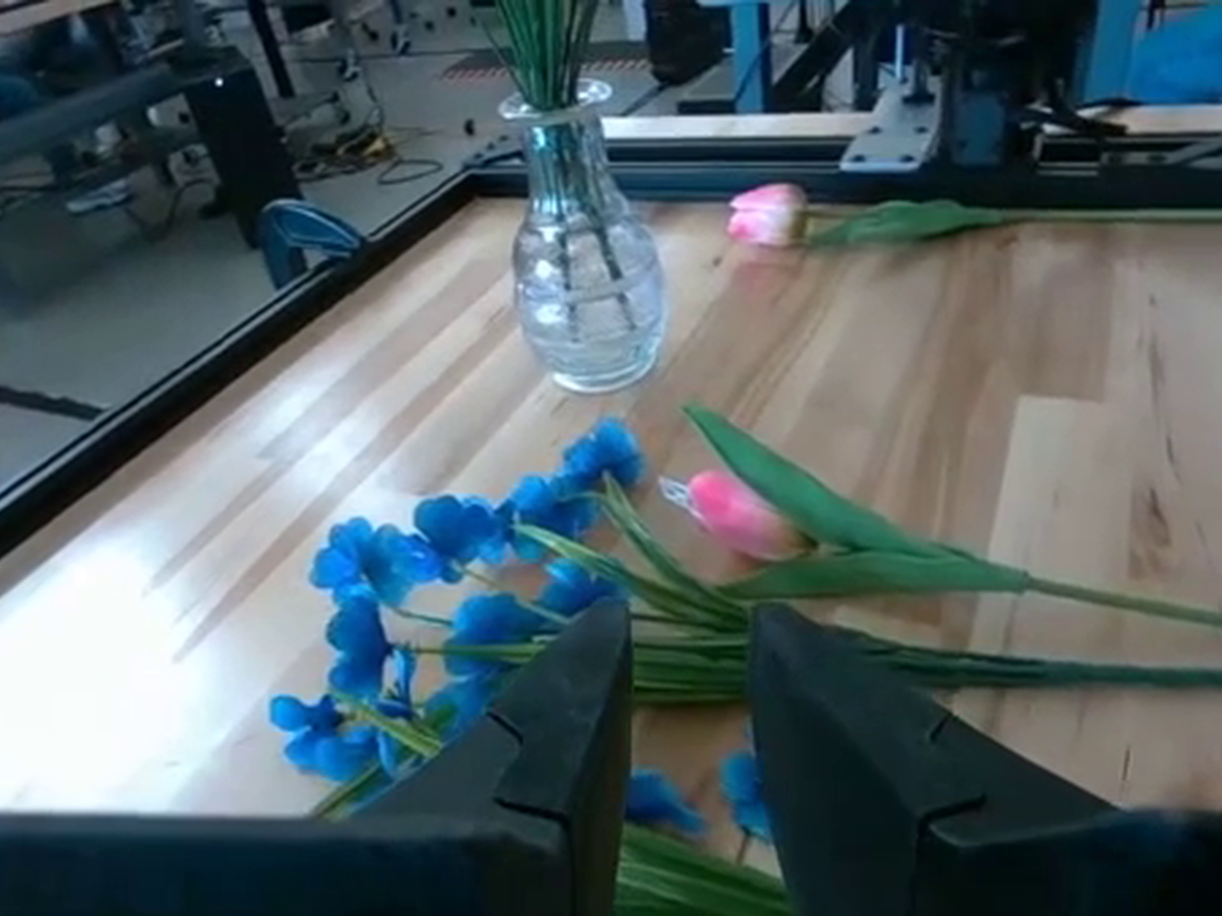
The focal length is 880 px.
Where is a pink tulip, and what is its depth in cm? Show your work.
Location: (735, 510)
Edge pixels: (689, 478), (787, 559)
Size in the image = √((787 − 689)² + (559 − 478)²) = 127 px
Actual size ≈ 4.5 cm
Depth = focal length × actual size / size in the image = 880 × 4.5 / 127 = 31.2 cm
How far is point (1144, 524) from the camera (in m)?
0.310
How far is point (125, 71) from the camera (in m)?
3.326
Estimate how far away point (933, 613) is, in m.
0.295
